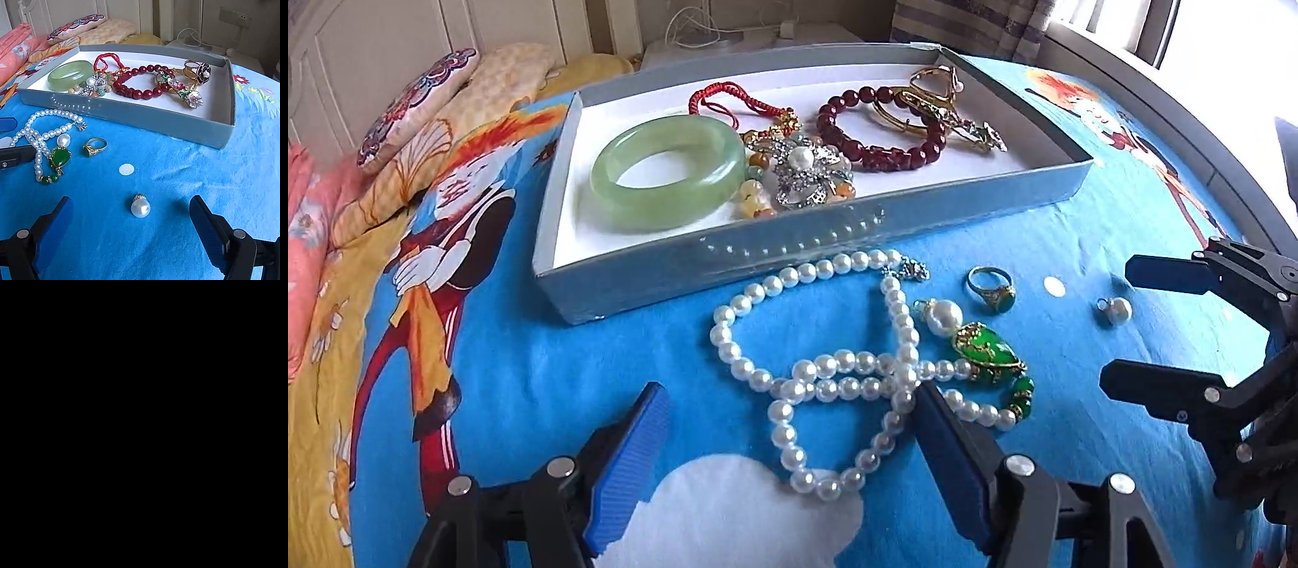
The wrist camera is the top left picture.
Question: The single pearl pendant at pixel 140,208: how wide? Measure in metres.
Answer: 0.014

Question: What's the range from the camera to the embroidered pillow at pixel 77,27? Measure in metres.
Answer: 0.706

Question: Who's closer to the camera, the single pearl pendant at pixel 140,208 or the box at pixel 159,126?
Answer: single pearl pendant

